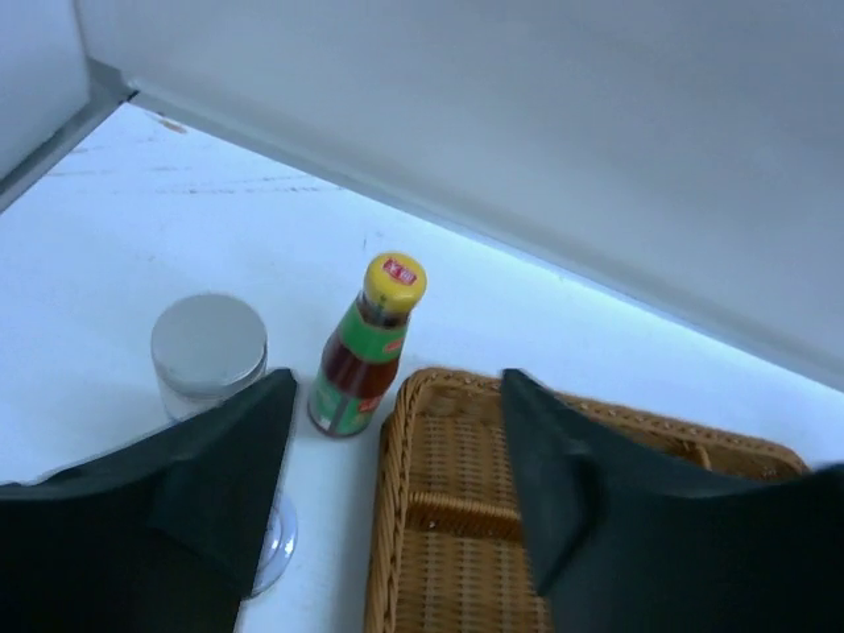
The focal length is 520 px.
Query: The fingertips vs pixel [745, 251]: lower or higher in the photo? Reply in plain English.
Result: In the photo, the fingertips appear lower than pixel [745, 251].
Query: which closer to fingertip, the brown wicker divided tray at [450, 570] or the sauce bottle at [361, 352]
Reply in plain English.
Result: The sauce bottle.
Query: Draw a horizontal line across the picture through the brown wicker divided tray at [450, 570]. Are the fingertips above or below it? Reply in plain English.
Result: In the picture, the fingertips are above the brown wicker divided tray at [450, 570].
